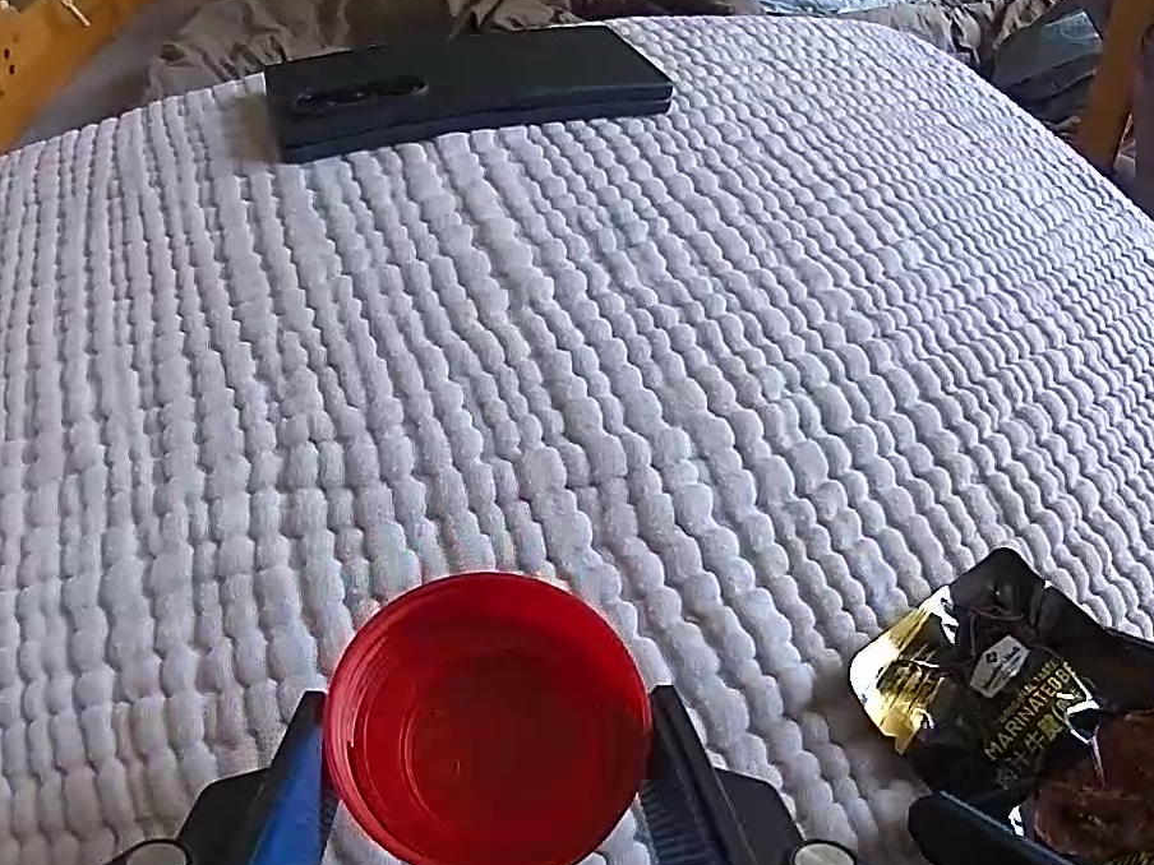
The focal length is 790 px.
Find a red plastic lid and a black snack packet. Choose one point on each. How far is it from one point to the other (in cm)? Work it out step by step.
Red plastic lid: at (487, 731), depth ≈ 11.6 cm
Black snack packet: at (1018, 708), depth ≈ 13.8 cm
Offset across the image ≈ 11.6 cm
Depth offset = 13.8 − 11.6 = 2.2 cm
Total distance = √(offset across the image² + depth offset²) = √(11.6² + 2.2²) = 11.8 cm
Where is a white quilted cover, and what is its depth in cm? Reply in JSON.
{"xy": [60, 472], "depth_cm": 18.5}
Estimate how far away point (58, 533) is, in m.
0.174
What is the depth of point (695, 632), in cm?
16.4
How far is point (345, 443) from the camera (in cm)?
19.0
